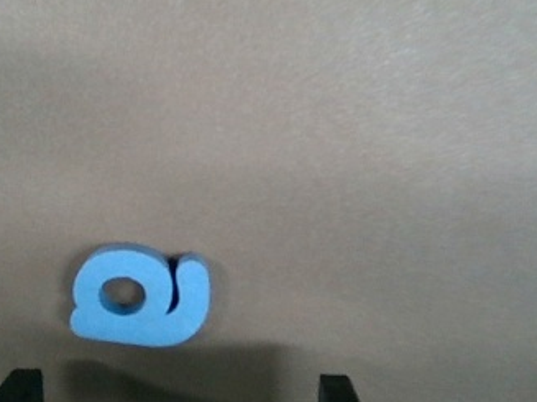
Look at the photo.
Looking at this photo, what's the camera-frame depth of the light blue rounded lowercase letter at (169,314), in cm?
15.5 centimeters
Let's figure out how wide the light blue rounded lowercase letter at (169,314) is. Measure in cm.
3.3 centimeters
